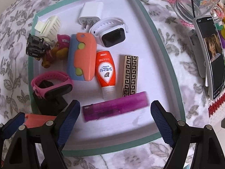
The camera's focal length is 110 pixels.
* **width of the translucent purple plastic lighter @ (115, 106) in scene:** 18 mm.
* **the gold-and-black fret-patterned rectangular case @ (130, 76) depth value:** 153 mm.
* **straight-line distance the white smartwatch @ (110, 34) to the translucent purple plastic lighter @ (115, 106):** 103 mm.
